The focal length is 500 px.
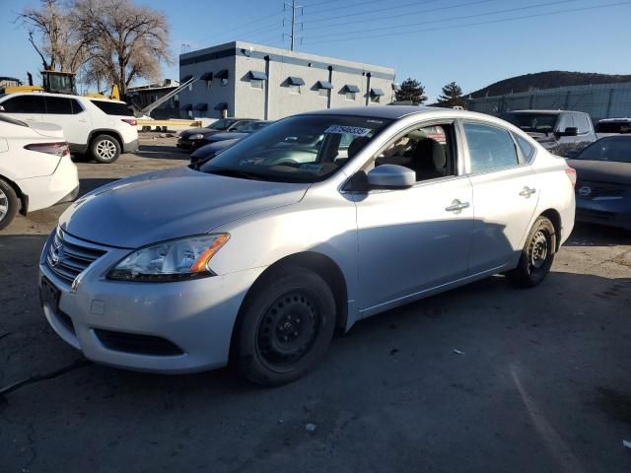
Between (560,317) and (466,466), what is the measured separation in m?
2.36

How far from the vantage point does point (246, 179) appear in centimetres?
328

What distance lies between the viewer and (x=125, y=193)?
3170 mm

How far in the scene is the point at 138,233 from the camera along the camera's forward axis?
8.49 ft

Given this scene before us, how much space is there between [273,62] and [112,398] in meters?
37.3

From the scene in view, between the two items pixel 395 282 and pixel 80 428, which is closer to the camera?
pixel 80 428

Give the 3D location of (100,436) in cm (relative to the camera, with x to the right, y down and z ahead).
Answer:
(-106, 98, 248)

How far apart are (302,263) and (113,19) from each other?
51.7 metres

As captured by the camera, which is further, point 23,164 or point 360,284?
point 23,164

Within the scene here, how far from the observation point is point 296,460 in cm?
237

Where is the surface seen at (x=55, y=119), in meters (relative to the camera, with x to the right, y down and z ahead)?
(-6.55, -2.95, 12.72)

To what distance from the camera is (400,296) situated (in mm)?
3512

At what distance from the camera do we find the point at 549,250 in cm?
499

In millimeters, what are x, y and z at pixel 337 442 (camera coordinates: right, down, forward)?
(110, 1024, 2502)

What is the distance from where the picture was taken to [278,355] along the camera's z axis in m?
2.92

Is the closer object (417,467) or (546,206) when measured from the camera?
(417,467)

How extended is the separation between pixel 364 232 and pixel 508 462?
1465mm

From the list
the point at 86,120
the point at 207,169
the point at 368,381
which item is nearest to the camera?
the point at 368,381

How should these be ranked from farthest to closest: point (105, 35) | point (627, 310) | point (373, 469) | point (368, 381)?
point (105, 35)
point (627, 310)
point (368, 381)
point (373, 469)

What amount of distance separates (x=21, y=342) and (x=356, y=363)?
224 cm

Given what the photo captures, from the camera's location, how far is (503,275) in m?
5.29

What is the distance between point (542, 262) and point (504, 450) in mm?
2911

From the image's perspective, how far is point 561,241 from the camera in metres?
5.08
